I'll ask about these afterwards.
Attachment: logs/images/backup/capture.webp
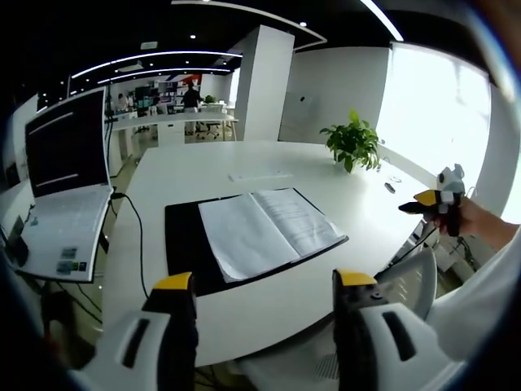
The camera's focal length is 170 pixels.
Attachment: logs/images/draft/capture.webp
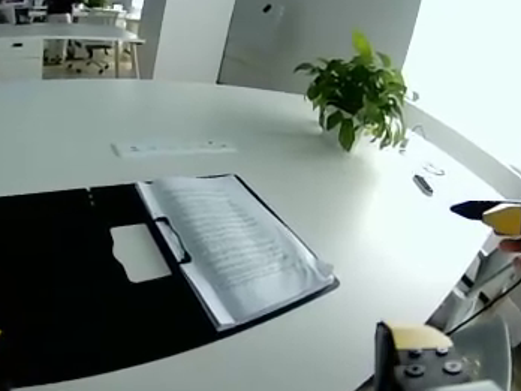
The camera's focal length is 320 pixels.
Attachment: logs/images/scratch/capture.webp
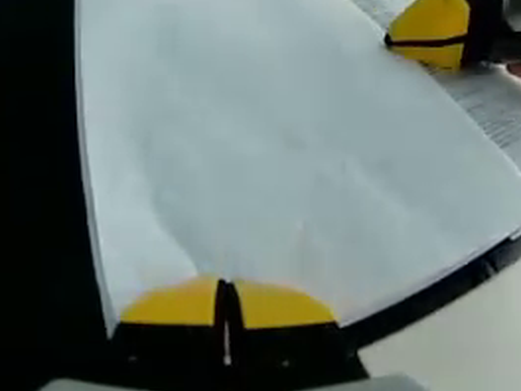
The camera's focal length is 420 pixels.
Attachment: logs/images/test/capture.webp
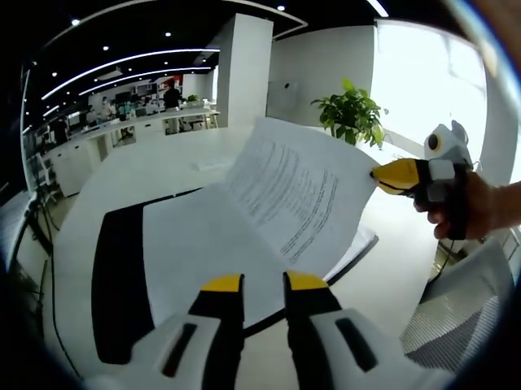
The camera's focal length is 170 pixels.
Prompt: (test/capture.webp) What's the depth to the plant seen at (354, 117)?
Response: Approx. 0.66 meters.

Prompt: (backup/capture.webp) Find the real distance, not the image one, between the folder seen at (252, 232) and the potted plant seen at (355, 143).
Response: Approx. 0.79 meters.

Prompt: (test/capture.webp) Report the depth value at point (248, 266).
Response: Approx. 0.21 meters.

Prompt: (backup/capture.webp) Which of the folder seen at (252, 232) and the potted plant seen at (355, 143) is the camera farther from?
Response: The potted plant.

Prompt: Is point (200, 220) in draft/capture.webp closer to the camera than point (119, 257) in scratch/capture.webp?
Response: No.

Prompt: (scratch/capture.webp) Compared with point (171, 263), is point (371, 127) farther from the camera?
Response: Yes.

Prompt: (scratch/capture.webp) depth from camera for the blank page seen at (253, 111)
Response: Approx. 0.18 meters.

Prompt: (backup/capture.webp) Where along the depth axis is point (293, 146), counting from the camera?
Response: Approx. 1.33 meters.

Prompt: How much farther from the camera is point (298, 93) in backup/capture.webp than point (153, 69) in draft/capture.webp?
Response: 0.53 meters.

